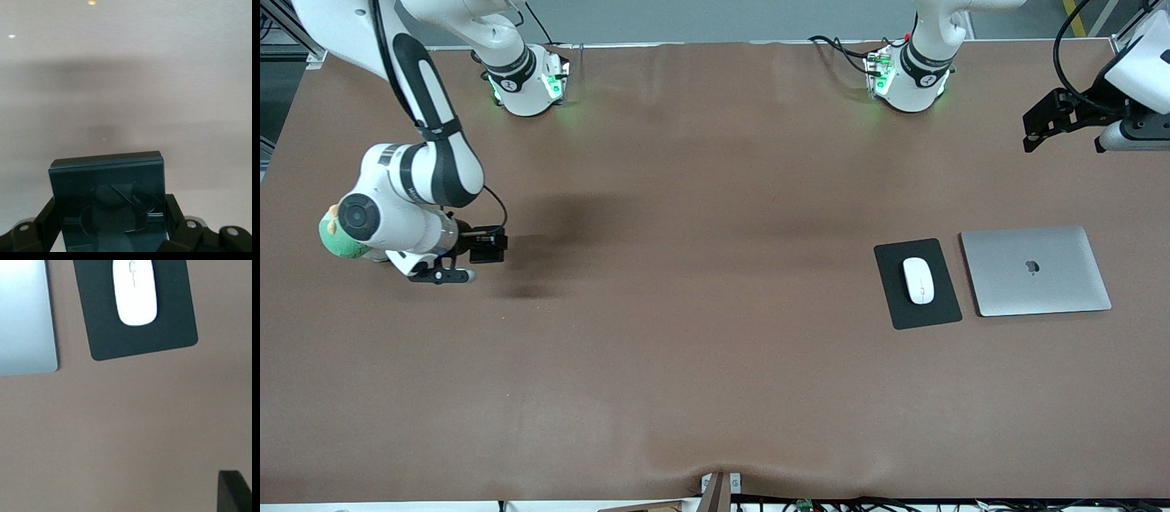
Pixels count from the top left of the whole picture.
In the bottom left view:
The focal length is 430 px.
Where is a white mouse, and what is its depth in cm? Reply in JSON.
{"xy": [136, 286], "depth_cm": 62.1}
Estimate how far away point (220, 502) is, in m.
0.15
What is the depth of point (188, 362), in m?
0.65
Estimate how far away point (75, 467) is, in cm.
69.2
